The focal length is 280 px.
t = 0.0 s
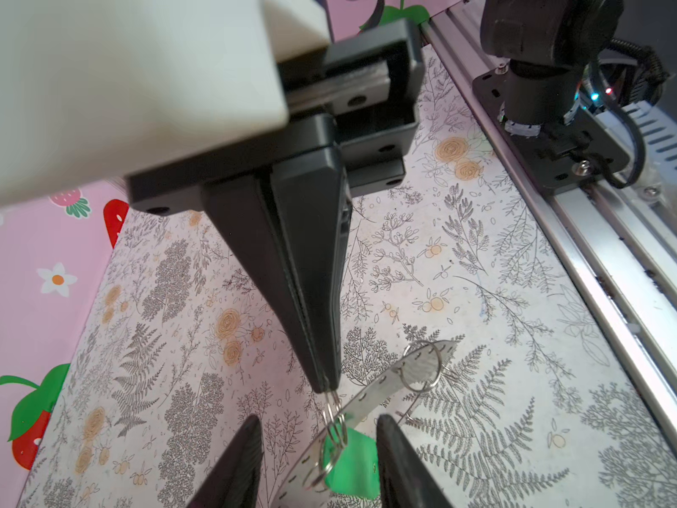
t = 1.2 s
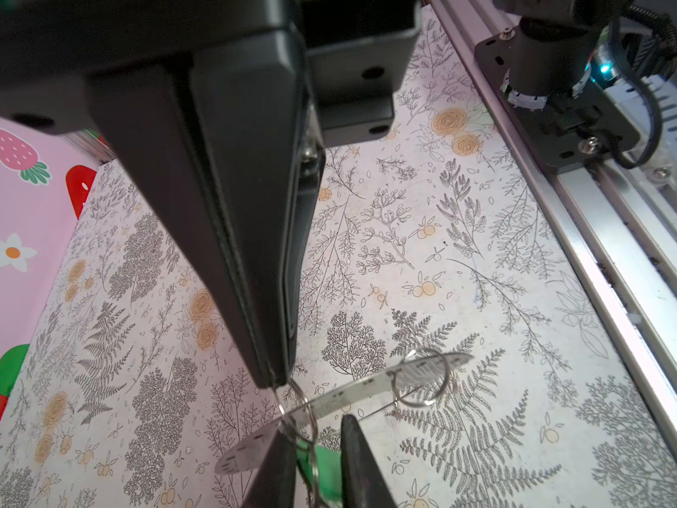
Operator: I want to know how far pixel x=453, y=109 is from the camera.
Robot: 13.8 inches.
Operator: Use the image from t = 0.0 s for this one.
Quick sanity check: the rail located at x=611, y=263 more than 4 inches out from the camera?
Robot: Yes.
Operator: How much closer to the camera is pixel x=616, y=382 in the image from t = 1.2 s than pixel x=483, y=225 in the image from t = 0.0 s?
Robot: 4.3 inches.
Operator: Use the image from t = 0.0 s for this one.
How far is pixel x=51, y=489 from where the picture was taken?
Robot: 13.4 inches.
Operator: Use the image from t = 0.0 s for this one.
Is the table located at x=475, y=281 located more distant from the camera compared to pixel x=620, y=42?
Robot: No.
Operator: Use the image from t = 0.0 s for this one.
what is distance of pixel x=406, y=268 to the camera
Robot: 12.4 inches.
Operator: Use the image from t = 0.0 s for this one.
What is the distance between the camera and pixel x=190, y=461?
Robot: 11.5 inches.
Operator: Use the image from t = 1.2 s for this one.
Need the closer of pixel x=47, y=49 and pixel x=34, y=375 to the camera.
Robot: Pixel x=47, y=49.
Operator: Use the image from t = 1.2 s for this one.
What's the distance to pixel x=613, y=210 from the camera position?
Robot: 9.9 inches.
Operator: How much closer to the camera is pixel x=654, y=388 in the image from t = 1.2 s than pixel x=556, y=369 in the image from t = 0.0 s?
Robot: 1.4 inches.
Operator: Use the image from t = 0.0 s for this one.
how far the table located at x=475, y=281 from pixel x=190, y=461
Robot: 13.8 inches.
